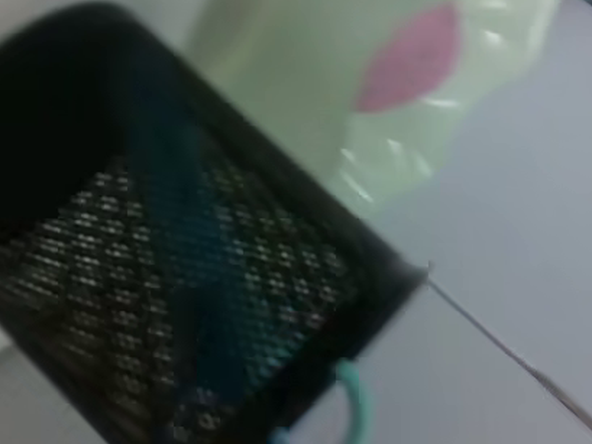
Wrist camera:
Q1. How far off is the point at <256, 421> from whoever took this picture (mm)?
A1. About 171 mm from the camera.

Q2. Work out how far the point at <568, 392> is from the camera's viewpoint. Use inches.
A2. Roughly 17.1 in.

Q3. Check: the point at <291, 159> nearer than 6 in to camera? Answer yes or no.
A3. No.

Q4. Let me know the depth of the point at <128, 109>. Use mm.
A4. 197 mm.

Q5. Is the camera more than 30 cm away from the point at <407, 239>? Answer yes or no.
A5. Yes.

